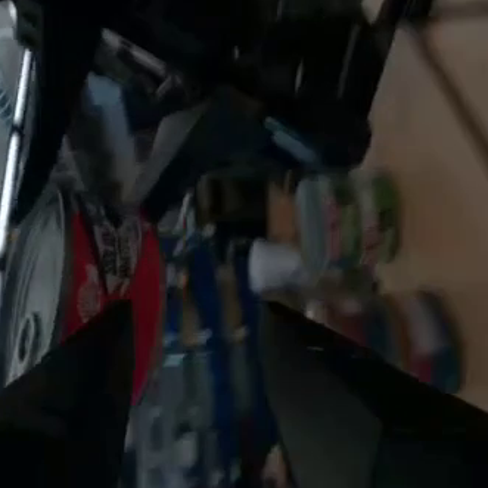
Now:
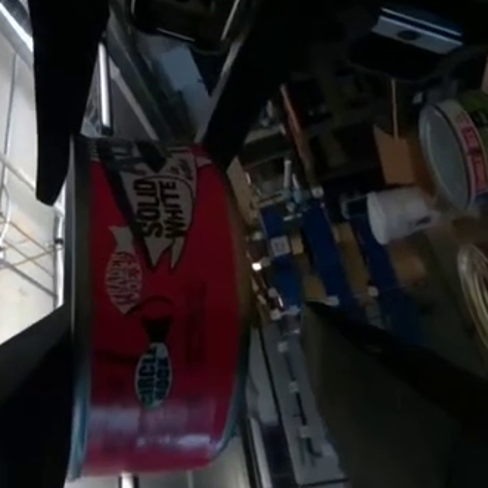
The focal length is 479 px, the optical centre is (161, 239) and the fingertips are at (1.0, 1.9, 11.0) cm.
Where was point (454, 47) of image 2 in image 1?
[316, 160]
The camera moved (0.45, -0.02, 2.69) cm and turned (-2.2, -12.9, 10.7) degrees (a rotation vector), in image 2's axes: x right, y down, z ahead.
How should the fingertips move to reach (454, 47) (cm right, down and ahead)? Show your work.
Same point in image 1: (316, 160)
Lens distortion: too large to triangulate
Depth by eye ≈ 13.4 cm
Right of the camera = (x - centre x) × depth / focal length = (454 - 161) × 13.4 / 479 = 8.2 cm
Down from the camera = (y - centre y) × depth / focal length = (47 - 239) × 13.4 / 479 = -5.4 cm
Offset = (right, down, depth) - fingertips = (8.2, -5.4, 13.4) - (1.0, 1.9, 11.0) = (7.2, -7.3, 2.4) cm
Is that point where the fingertips would close? no
